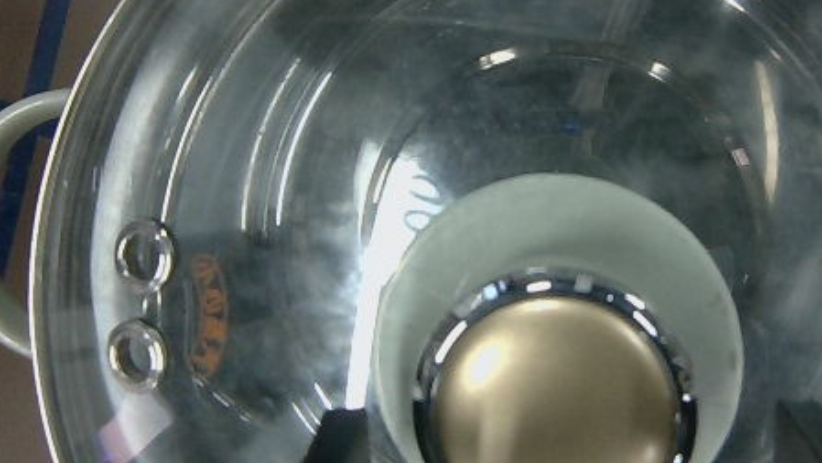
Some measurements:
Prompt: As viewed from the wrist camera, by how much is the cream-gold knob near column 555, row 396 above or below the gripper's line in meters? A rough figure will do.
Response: 0.02 metres up

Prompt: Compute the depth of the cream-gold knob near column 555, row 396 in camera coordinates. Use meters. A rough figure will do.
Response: approx. 0.13 metres

